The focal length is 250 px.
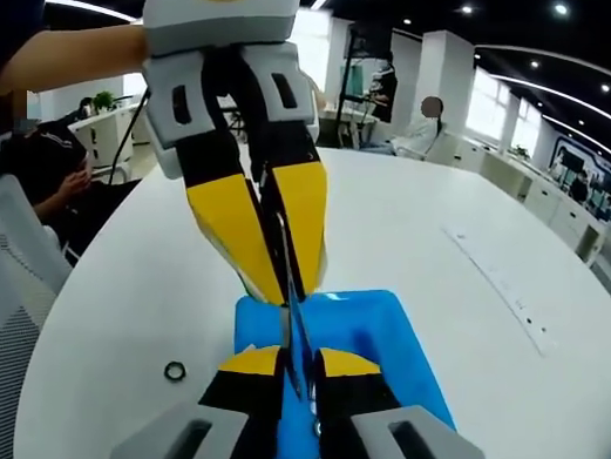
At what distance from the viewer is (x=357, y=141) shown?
87.25 inches

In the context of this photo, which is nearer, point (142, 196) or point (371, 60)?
point (142, 196)

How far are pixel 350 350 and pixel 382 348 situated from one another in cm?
2.9

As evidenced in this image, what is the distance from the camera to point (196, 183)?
0.260 ft

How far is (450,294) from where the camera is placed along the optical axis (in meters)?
0.264

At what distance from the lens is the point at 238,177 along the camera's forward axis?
8.3 cm

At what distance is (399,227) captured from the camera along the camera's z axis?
15.19 inches

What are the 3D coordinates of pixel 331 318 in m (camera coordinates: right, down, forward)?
(0.021, 0.072, 0.190)

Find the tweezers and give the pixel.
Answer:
[294, 315]

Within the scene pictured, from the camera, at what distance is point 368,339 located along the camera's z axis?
19.6cm

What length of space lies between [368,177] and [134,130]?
400.5 centimetres

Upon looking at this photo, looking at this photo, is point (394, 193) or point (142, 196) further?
point (394, 193)

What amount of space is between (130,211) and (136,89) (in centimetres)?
460.6

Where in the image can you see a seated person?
(43, 174)

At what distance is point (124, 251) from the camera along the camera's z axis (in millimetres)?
256

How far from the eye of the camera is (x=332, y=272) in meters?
0.278

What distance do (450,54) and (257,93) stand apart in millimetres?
4452

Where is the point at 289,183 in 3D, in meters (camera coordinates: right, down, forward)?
(-0.006, -0.017, 0.089)

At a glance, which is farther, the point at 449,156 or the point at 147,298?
the point at 449,156
